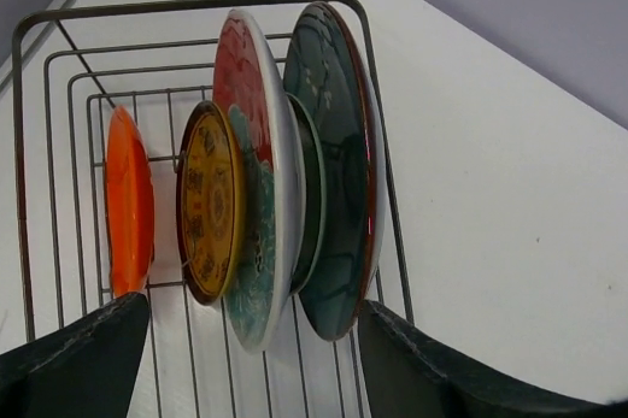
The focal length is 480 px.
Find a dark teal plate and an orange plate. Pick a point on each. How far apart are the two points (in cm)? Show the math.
Dark teal plate: pixel (323, 57), depth ≈ 26.5 cm
Orange plate: pixel (128, 171), depth ≈ 30.6 cm
Gap across the image ≈ 13.4 cm
Depth gap = 30.6 - 26.5 = 4.1 cm
Straight-line distance = √(gap across the image² + depth gap²) = √(13.4² + 4.1²) = 14.0 cm
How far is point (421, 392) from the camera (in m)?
0.086
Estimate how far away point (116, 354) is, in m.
0.121
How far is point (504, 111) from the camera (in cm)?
45.8
